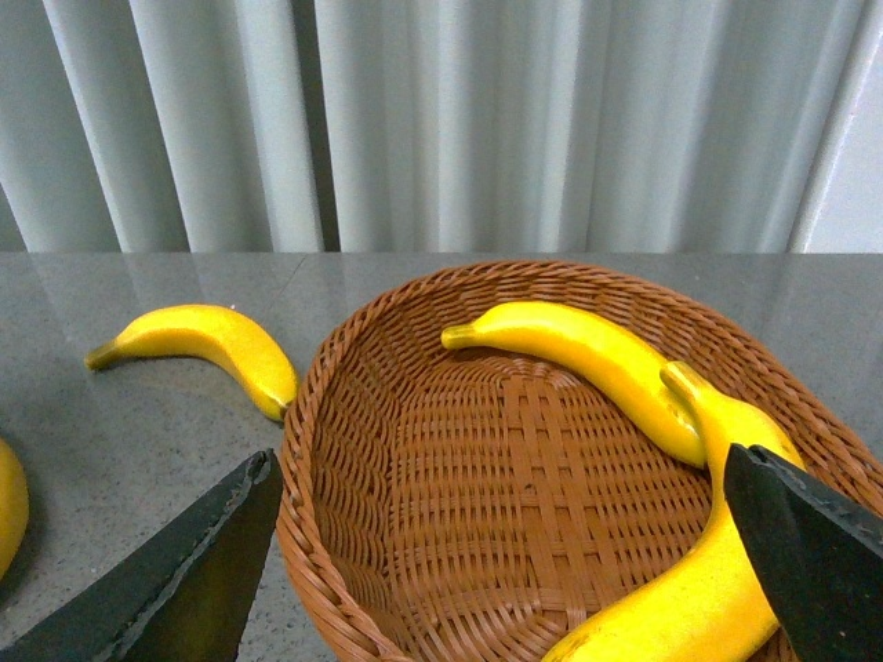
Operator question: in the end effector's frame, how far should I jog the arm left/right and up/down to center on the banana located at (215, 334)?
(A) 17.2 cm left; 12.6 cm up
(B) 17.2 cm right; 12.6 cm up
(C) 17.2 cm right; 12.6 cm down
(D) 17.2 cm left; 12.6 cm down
D
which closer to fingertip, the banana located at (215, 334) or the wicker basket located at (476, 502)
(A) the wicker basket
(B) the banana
A
